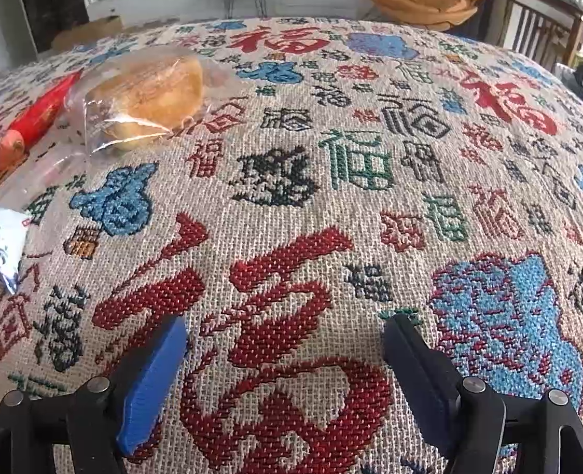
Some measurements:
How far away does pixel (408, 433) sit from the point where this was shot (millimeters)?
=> 91
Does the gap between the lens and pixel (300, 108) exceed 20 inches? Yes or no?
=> no
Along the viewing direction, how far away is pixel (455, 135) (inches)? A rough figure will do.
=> 8
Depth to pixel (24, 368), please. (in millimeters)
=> 96
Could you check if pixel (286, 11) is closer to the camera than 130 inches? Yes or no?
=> yes
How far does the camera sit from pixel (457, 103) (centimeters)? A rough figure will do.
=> 23
